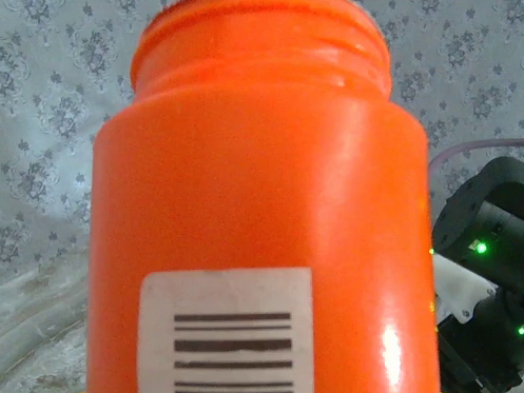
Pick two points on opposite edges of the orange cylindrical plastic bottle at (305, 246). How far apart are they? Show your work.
True size: about 5.2 cm
Endpoints: (91, 246), (430, 246)
Size in the image = 430 - 91 = 339 px
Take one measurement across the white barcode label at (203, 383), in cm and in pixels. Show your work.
True size: about 2.2 cm
Endpoints: (138, 383), (313, 383)
Size in the image = 313 - 138 = 175 px
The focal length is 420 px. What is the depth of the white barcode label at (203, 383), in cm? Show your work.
Depth = focal length * true size / size in the image = 420 * 2.2 / 175 = 5.3 cm
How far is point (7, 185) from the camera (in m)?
0.484
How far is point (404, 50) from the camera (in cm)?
64.5
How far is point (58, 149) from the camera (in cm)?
51.6
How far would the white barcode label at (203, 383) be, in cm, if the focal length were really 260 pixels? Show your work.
Depth = focal length * true size / size in the image = 260 * 2.2 / 175 = 3.3 cm
